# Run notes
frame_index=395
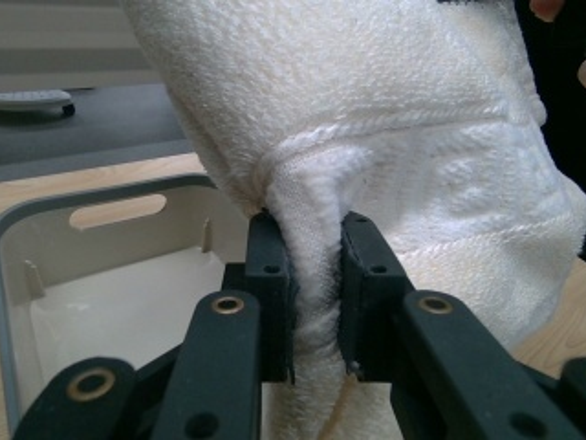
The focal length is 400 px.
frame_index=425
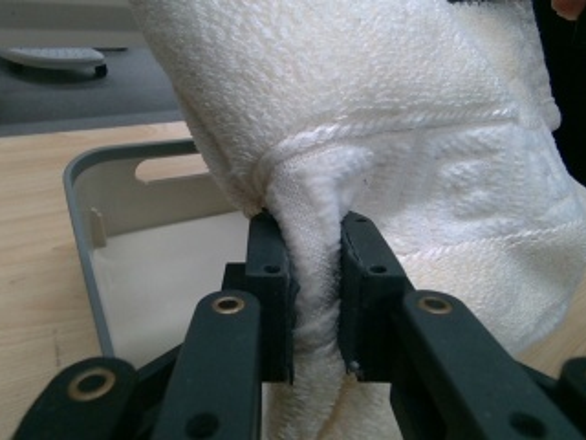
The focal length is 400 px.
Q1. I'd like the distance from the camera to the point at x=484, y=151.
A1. ~12.7 cm

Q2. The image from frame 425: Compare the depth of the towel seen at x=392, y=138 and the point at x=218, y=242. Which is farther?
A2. The point at x=218, y=242

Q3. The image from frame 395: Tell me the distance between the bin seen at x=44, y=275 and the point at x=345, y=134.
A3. ~32.6 cm

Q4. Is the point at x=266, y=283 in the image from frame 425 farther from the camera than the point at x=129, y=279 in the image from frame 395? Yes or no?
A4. No

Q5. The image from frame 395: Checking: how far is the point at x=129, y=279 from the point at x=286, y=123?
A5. ~31.6 cm

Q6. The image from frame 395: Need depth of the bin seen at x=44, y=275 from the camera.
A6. ~32.4 cm

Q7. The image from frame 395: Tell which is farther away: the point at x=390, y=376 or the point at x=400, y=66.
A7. The point at x=400, y=66

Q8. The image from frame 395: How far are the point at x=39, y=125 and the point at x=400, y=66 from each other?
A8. ~190.5 cm

